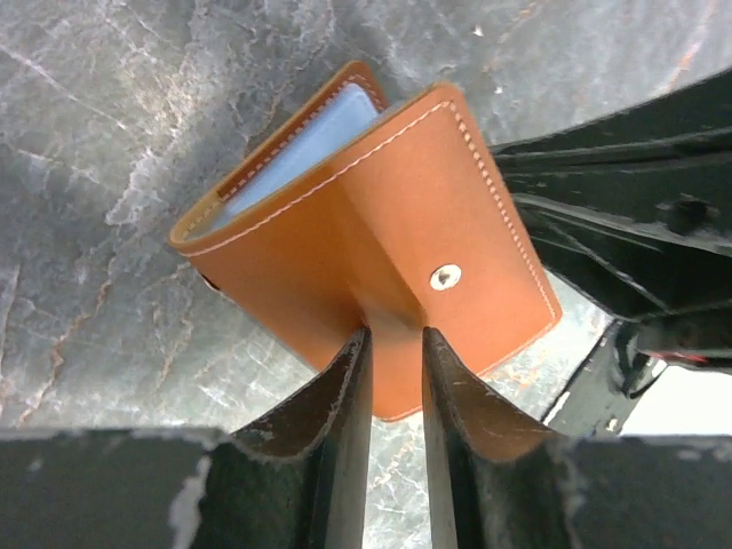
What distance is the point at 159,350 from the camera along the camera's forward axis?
0.139 m

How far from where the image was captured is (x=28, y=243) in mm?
114

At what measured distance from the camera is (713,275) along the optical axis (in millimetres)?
115

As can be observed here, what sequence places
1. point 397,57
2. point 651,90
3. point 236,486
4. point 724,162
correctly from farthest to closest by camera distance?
1. point 651,90
2. point 397,57
3. point 724,162
4. point 236,486

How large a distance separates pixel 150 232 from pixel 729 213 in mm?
129

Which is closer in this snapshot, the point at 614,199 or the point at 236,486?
the point at 236,486

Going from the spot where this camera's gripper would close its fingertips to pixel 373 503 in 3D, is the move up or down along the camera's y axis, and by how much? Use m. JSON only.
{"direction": "down", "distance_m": 0.083}

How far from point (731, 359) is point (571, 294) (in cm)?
14.6

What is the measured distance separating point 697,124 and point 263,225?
9.6 centimetres

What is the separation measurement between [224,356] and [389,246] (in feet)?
0.209

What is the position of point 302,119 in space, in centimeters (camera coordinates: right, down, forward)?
(-1.7, -4.2, 13.5)

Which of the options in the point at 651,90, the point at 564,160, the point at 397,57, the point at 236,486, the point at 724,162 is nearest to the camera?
the point at 236,486

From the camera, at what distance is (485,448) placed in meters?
0.063

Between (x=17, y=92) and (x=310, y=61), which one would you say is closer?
(x=17, y=92)

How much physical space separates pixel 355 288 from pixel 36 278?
7.4 cm

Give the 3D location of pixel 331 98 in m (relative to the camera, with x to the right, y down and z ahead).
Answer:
(-0.009, -0.049, 0.138)

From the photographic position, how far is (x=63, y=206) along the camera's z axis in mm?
115

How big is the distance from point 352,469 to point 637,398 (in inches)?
14.23

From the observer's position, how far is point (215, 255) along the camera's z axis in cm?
12.0

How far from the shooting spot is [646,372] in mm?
348

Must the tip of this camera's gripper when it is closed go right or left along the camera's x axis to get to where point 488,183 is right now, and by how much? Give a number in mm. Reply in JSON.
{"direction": "right", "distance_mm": 20}

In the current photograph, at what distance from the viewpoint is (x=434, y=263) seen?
0.131m

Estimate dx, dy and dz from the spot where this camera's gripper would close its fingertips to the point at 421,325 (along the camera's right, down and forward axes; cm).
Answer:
(0.7, -0.4, -0.2)

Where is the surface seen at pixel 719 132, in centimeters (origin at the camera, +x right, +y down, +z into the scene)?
(7.1, -2.9, 9.4)

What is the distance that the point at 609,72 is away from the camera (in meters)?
0.224

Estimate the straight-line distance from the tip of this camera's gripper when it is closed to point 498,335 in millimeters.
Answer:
34

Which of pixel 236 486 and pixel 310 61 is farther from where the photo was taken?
pixel 310 61
